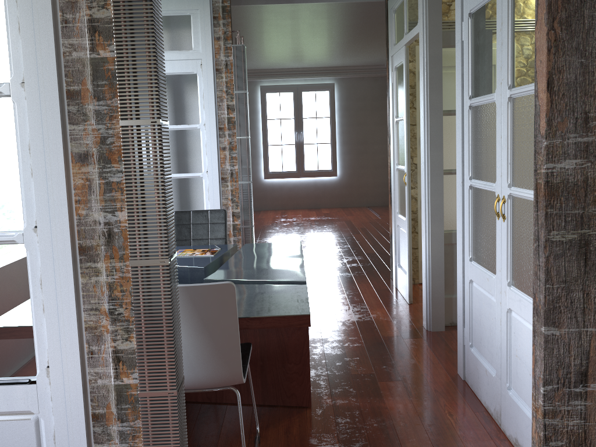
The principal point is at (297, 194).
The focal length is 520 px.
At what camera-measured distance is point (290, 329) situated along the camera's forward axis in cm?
273

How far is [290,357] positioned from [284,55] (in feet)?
23.8

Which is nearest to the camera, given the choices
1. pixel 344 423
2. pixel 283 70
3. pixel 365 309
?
pixel 344 423

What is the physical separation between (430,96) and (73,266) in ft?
9.18

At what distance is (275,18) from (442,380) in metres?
4.95

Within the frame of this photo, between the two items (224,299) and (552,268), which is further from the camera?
(224,299)

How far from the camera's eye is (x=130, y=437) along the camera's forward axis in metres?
1.56

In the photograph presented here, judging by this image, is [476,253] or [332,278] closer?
[476,253]

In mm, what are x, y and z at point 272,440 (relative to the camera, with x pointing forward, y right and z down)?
(2473, -124, 1179)

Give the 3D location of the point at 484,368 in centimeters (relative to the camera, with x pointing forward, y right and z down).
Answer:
(268, 97, 91)

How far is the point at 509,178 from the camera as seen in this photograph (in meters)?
2.31

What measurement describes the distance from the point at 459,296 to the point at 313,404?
1040 millimetres

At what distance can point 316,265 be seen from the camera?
5.97 meters

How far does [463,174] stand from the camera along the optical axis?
9.49 feet

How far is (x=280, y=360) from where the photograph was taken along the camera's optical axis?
276 centimetres

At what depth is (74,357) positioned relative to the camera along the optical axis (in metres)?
1.54

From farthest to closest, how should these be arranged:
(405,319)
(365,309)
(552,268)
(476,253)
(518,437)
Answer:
(365,309) → (405,319) → (476,253) → (518,437) → (552,268)

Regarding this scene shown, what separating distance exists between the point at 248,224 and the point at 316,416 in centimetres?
220

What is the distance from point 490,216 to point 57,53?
2.04 m

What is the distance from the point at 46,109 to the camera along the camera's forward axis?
1.47 metres

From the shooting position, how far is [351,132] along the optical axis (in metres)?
11.1

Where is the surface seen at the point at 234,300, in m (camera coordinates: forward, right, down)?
(1.90, -0.23, 0.39)

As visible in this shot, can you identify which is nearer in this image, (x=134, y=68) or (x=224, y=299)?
(x=134, y=68)
